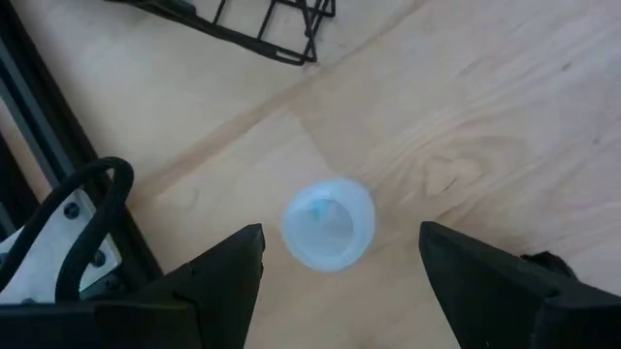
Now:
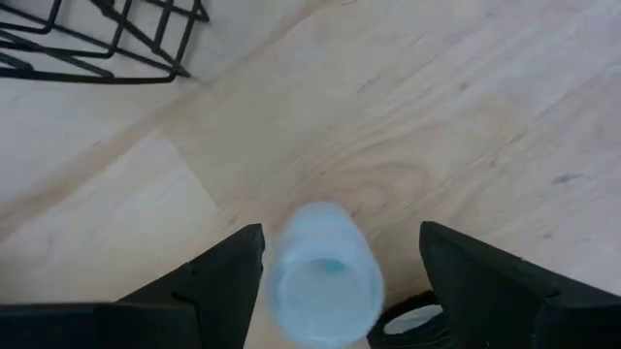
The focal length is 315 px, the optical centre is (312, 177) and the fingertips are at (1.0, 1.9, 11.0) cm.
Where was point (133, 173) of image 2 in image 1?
[262, 140]
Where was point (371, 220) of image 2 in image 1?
[468, 188]
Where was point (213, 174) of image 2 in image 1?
[329, 143]
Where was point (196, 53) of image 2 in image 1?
[320, 43]
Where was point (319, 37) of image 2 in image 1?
[427, 27]
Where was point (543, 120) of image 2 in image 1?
out of view
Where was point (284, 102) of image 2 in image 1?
[393, 84]
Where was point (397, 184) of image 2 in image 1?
[494, 157]
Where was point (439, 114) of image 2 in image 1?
[539, 94]
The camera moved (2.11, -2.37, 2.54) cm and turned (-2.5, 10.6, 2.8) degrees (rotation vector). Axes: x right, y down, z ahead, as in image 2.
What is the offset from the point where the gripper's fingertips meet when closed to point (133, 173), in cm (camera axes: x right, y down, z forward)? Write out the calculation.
Match in image 1: (262, 140)
Lens distortion: small
With the camera's turn undone = (262, 140) rotated by (2.5, -10.6, -2.8) degrees = (197, 128)
Shift in x = 197 - 133 = 64 px
Pixels from centre = 197 - 312 = -115 px
Depth = (focal length * move right - pixels from centre * move ahead) / shift = (315 * 2.11 - (-115) * 2.54) / 64 = (664.65 - (-292.1)) / 64 = 956.75 / 64 = 14.9 cm
Right of the camera = (x - centre x) * depth / focal length = (133 - 312) * 14.9 / 315 = -8.5 cm
Down from the camera = (y - centre y) * depth / focal length = (173 - 177) * 14.9 / 315 = -0.2 cm
From the fingertips = (right, down, depth) - fingertips = (-8.5, -0.2, 14.9) - (1.0, 1.9, 11.0) = (-9.5, -2.1, 3.9) cm
Would the fingertips close on that exact spot? no
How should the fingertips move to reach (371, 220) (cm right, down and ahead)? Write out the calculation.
Match in image 1: (468, 188)
Lens distortion: small
With the camera's turn undone = (468, 188) rotated by (2.5, -10.6, -2.8) degrees = (401, 168)
Shift in y = 168 - 220 = -52 px
Pixels from centre = 168 - 177 = -9 px
Depth = (focal length * move down - pixels from centre * move ahead) / shift = (315 * (-2.37) - (-9) * 2.54) / (-52) = (-746.55 - (-22.86)) / (-52) = -723.69 / (-52) = 13.9 cm
Right of the camera = (x - centre x) * depth / focal length = (371 - 312) * 13.9 / 315 = 2.6 cm
Down from the camera = (y - centre y) * depth / focal length = (220 - 177) * 13.9 / 315 = 1.9 cm
From the fingertips = (right, down, depth) - fingertips = (2.6, 1.9, 13.9) - (1.0, 1.9, 11.0) = (1.6, 0.0, 2.9) cm
Would the fingertips close on that exact spot? no
